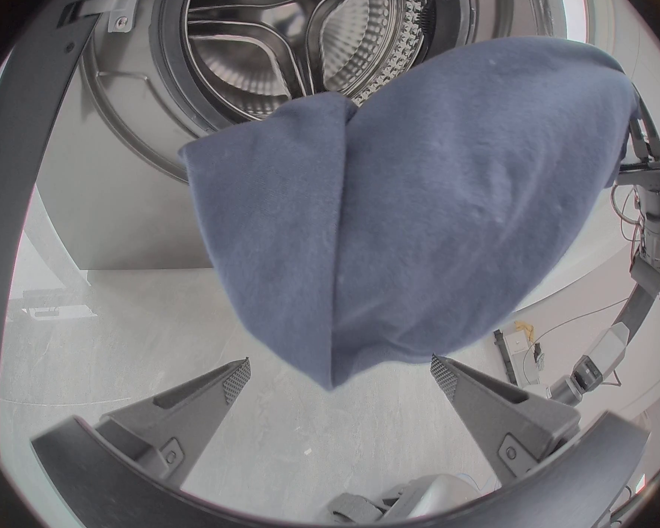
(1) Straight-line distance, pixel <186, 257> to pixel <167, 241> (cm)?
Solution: 6 cm
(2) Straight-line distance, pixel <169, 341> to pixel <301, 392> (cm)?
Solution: 29 cm
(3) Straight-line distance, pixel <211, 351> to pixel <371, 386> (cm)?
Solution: 43 cm
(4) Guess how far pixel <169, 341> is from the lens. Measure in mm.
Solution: 278 mm
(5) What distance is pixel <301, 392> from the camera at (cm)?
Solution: 38 cm
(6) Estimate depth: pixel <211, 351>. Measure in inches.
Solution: 13 in
